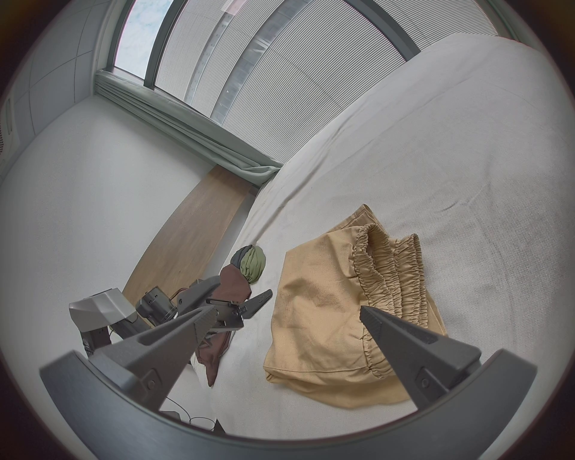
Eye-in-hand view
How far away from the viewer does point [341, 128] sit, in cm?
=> 60.9 centimeters
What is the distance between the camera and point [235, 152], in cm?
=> 116.5 centimeters
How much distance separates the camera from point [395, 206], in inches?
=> 8.3 inches
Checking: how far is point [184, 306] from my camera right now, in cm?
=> 14.9 centimeters
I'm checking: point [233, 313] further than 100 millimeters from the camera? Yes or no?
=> yes
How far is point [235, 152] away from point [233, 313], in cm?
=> 126.6 centimeters
